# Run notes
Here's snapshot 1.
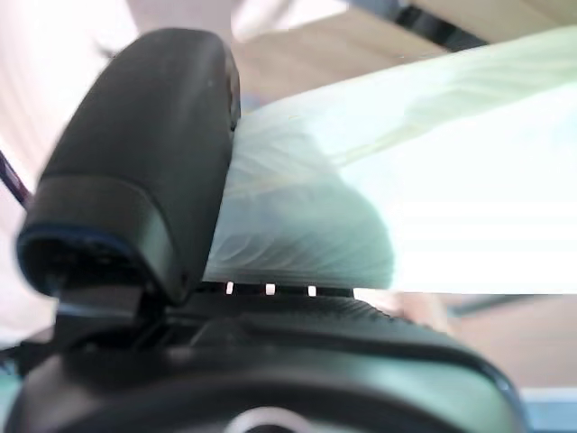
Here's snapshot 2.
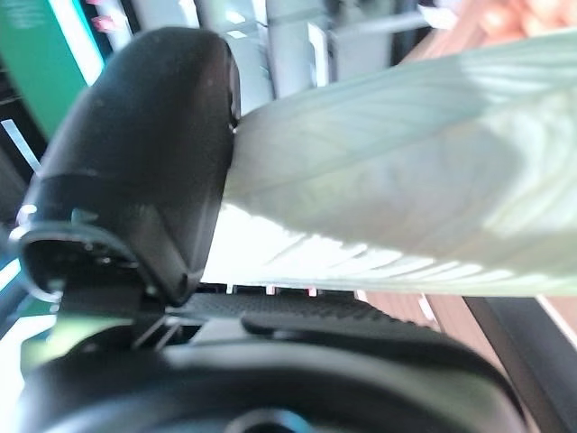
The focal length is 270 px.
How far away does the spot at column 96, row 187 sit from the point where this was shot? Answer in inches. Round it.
2
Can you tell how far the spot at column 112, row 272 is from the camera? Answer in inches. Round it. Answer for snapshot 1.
2
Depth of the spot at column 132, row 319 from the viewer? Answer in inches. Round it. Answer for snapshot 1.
2
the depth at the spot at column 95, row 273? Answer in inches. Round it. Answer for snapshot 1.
2
